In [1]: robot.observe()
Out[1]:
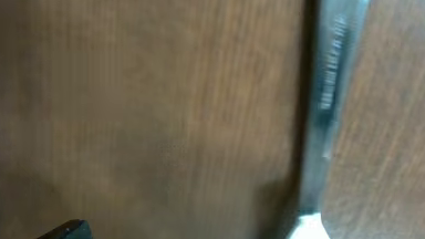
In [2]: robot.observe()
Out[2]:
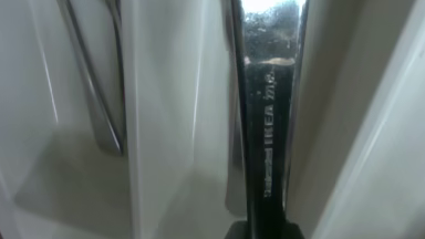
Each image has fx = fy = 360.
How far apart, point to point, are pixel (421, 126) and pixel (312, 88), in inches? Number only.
2.3
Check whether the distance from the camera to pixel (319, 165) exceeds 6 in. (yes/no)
Yes
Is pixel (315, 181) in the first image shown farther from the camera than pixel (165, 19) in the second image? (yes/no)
No
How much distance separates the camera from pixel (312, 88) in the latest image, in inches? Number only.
7.3
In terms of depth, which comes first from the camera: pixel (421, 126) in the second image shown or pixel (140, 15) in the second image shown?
pixel (140, 15) in the second image shown
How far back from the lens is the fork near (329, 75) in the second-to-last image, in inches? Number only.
4.5
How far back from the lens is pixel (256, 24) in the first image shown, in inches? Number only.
4.5
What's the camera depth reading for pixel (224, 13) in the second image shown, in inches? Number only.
7.1
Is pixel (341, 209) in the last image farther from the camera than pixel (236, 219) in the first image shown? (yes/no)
Yes
